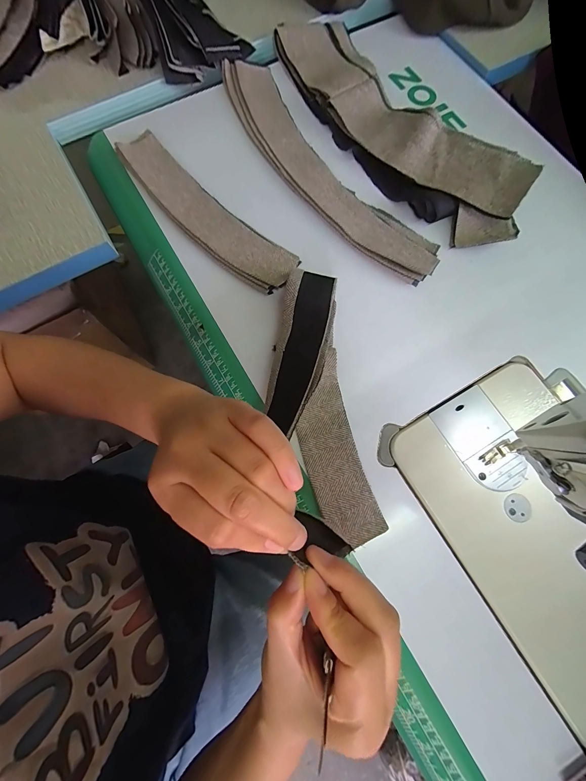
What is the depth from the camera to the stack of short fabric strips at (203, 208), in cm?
34.2
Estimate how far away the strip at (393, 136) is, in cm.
35.9
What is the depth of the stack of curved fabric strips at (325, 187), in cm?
36.1
